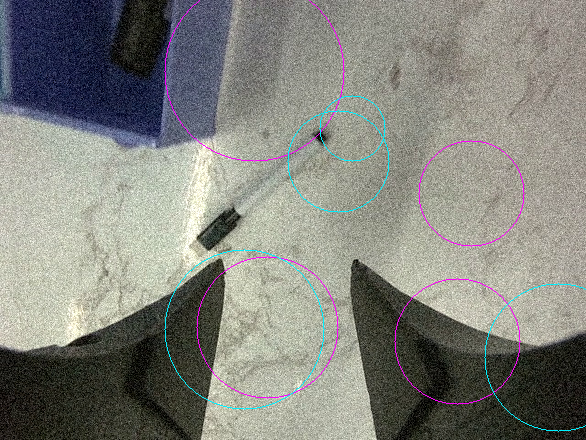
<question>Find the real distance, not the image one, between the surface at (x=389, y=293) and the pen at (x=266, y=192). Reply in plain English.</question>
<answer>5.3 inches or so.</answer>
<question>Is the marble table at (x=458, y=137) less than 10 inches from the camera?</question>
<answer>Yes.</answer>
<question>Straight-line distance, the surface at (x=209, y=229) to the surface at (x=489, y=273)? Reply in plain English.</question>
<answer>About 7.0 inches, straight-line.</answer>
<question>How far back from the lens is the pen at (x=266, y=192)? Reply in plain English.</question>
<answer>It's 9.0 inches away.</answer>
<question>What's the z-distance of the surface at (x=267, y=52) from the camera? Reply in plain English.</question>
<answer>It's roughly 8.1 inches from the lens.</answer>
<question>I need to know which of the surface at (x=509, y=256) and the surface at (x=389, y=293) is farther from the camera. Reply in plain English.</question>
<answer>My answer is the surface at (x=509, y=256).</answer>
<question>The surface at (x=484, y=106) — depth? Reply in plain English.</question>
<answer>7.7 inches, roughly.</answer>
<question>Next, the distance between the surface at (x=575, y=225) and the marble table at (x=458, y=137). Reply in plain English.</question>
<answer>roughly 3.4 inches</answer>
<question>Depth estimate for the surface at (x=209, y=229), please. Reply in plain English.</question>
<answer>About 9.1 inches from the camera.</answer>
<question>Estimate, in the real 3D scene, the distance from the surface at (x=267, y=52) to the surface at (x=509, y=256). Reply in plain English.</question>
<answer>Roughly 7.4 inches.</answer>
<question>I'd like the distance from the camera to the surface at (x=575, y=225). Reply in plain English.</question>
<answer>About 8.1 inches from the camera.</answer>
